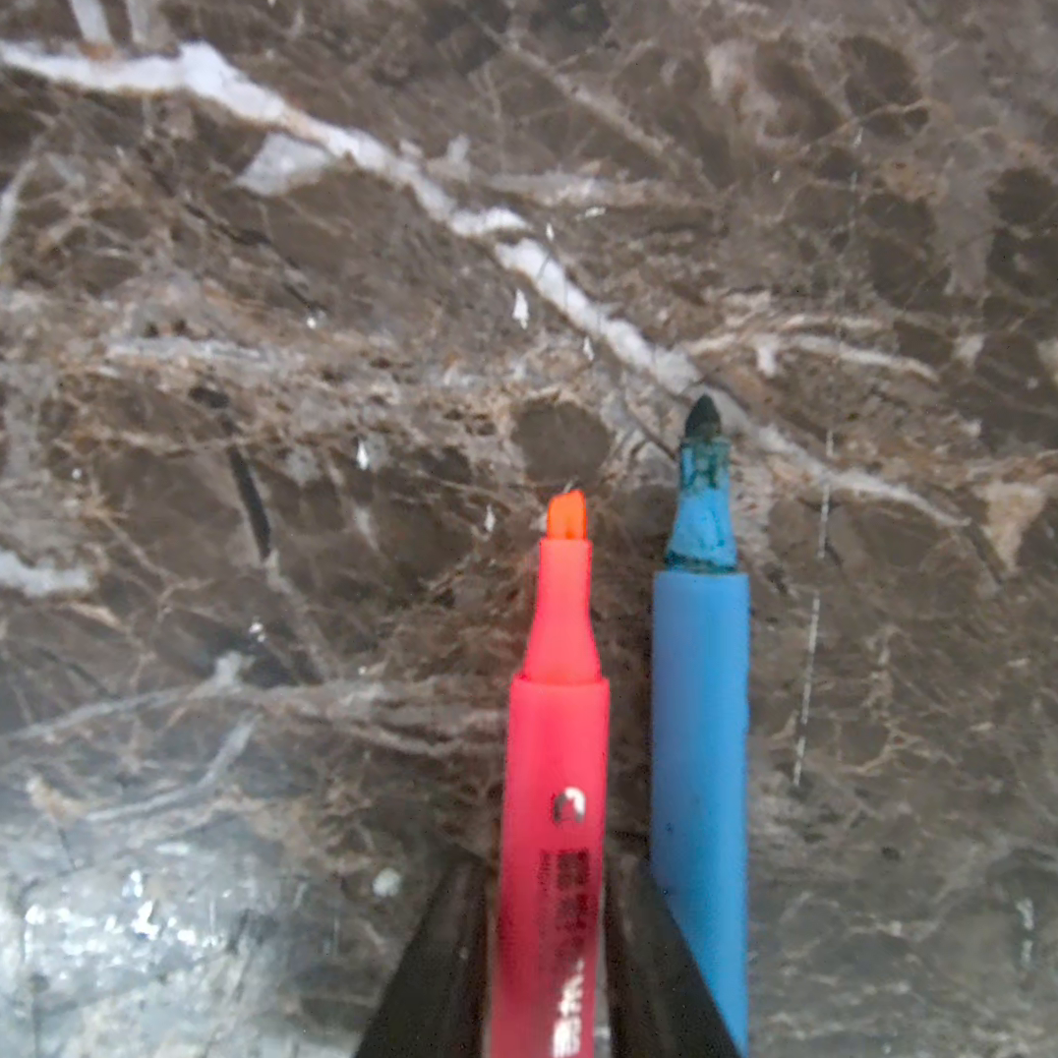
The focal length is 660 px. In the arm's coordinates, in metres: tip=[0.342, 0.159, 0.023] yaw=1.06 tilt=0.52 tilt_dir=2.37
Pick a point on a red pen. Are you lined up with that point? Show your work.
Red pen: pixel (553, 749)
Going straight down, the gripper lands at: (547, 898)
Error right in the image ≈ 0.000 m
Error up in the image ≈ 0.021 m
Image right, in the arm's axes = (cos(yaw), sin(yaw)) = (cos(1.06), sin(1.06)) = (0.489, 0.872)
Image up, in the arm's axes = (-sin(yaw), cos(yaw)) = (-0.872, 0.489)
Move = error right · image right + error up · image up = 0.000 · (0.489, 0.872) + 0.021 · (-0.872, 0.489) = (-0.018, 0.010) m
Goal = tip + move = (0.342, 0.159) + (-0.018, 0.010) = (0.324, 0.169) m
Distance to move = √((-0.018)² + 0.010²) = 0.021 m
Lined up (within 0.02 m)? 0.021 ≥ 0.02, so no
